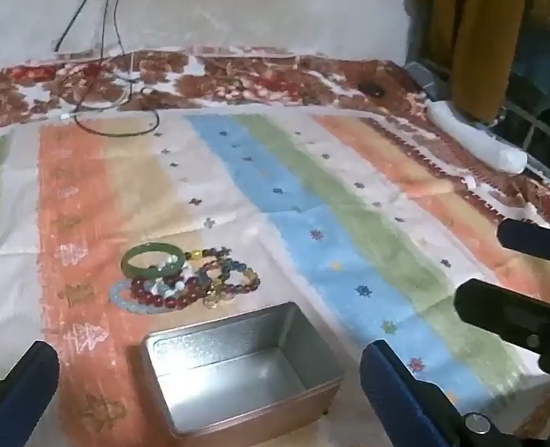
(1) Report the depth value at point 116,35. Answer in centimetres. A rough figure will do. Reply in plain English.
Solution: It's about 93 centimetres away.
(2) Which one's nearer, point 154,75 or point 424,3? Reply in plain English.
Solution: Point 154,75 sits closer.
(3) Quick one: depth of point 40,332 (centimetres)? A rough figure will do. Reply in plain English.
Solution: Point 40,332 sits about 29 centimetres away.
(4) Taking 40 centimetres as the threshold, is point 72,376 beyond it from the camera?
Solution: no
